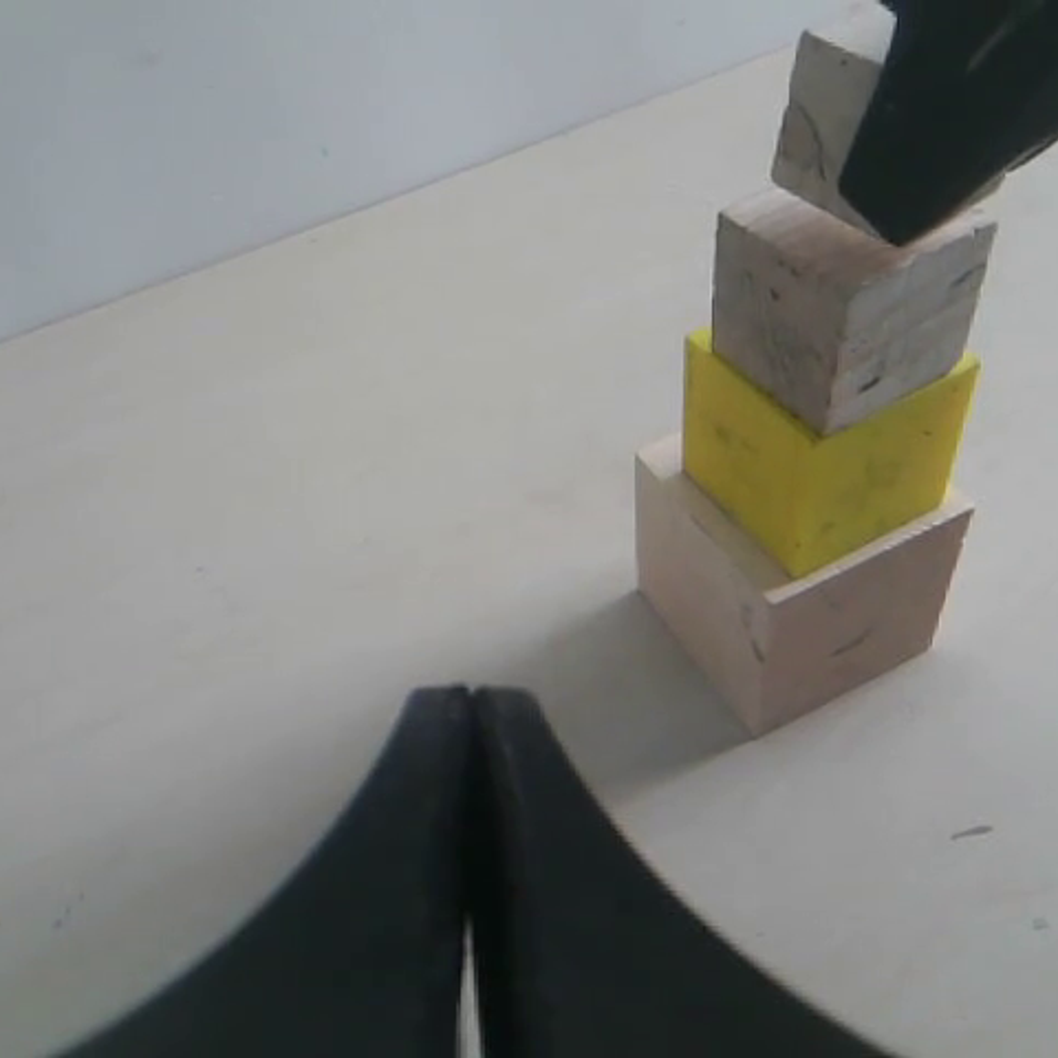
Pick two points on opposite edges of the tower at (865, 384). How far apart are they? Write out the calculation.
Physical span ≈ 8.2 cm
Endpoints: (697, 332), (966, 416)
Apparent span = √((966 - 697)² + (416 - 332)²) = 282 px
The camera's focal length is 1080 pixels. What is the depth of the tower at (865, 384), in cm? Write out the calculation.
Depth = focal length × physical span / apparent span = 1080 × 8.2 / 282 = 31.4 cm
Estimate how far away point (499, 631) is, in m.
0.436
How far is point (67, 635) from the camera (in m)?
0.461
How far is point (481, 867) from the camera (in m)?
0.098
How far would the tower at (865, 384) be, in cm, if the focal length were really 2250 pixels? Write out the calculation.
Depth = focal length × physical span / apparent span = 2250 × 8.2 / 282 = 65.4 cm
